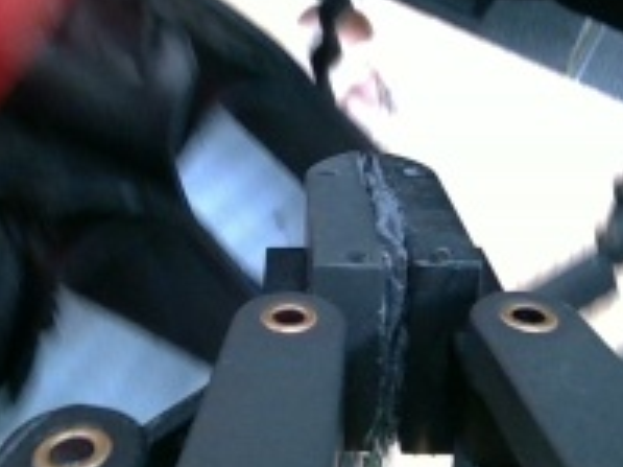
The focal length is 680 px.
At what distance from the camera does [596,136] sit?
518 mm

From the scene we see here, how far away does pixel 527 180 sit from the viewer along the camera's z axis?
48.4cm

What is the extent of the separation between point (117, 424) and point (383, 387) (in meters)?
0.037

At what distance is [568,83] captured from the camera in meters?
0.549

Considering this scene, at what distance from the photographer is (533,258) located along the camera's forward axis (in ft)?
1.466

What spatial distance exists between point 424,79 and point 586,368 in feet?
1.583

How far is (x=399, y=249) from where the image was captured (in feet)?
0.287

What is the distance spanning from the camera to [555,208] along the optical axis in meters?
0.472

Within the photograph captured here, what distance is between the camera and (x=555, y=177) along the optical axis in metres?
0.490

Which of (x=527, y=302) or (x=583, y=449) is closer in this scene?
(x=583, y=449)

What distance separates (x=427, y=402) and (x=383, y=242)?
21mm

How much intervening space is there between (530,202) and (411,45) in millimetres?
167

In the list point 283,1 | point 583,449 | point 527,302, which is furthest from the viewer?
point 283,1

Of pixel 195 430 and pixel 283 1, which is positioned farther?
pixel 283 1

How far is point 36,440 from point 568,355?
0.169 feet

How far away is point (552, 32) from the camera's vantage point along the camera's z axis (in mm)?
1481

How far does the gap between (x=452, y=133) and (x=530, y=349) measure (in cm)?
44.6

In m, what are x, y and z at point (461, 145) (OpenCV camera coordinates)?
(0.109, -0.064, 0.494)

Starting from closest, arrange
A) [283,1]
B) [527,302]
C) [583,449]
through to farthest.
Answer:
1. [583,449]
2. [527,302]
3. [283,1]

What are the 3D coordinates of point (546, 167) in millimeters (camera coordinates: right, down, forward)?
(170, -48, 494)

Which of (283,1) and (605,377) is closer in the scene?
(605,377)

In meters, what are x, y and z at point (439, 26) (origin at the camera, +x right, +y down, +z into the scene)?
(0.108, -0.174, 0.567)

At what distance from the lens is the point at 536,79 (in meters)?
0.544
